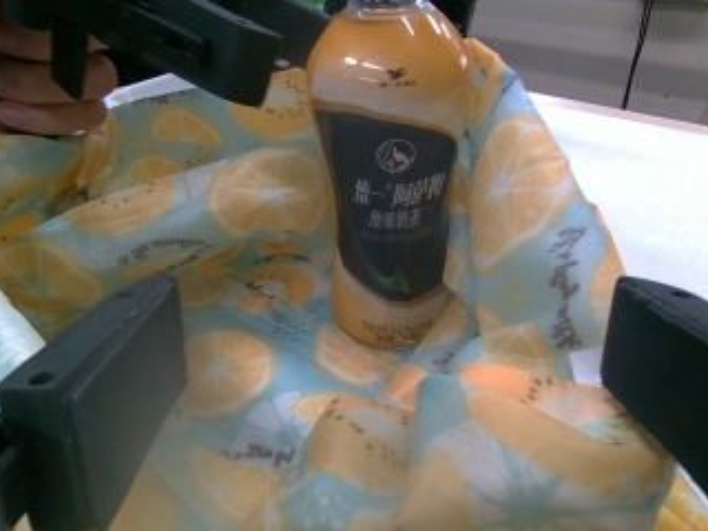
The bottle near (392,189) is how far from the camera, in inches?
6.9
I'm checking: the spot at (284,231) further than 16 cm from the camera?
Yes.
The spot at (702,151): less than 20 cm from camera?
No.
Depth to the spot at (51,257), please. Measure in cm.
22.5
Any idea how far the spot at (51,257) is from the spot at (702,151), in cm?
43.4
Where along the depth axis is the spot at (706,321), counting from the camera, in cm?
6.2
